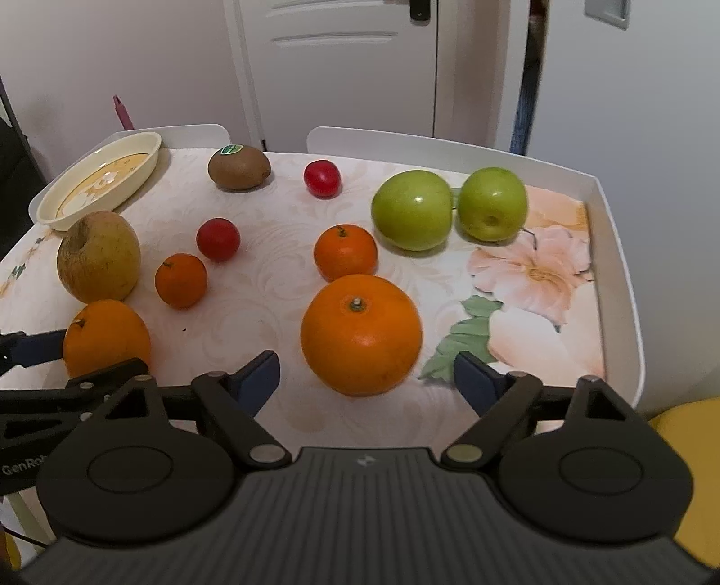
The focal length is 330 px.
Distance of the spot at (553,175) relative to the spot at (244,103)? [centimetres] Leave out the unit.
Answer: 135.0
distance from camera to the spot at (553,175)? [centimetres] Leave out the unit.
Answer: 23.4
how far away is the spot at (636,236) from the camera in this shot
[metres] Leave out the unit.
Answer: 0.305
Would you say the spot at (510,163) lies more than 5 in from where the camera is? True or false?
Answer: true
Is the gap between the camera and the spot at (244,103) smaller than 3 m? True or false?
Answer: true
